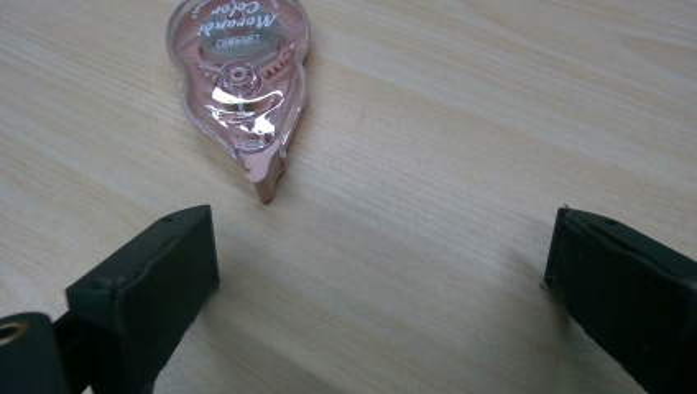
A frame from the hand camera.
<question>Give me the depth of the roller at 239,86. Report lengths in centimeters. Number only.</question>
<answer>11</answer>
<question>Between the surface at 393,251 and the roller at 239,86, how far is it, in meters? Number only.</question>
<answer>0.07</answer>
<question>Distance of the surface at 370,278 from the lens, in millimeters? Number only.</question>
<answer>99</answer>
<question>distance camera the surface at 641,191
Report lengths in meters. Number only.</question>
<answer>0.11</answer>
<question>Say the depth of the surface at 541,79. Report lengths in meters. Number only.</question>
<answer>0.13</answer>
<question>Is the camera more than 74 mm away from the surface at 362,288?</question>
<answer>yes</answer>
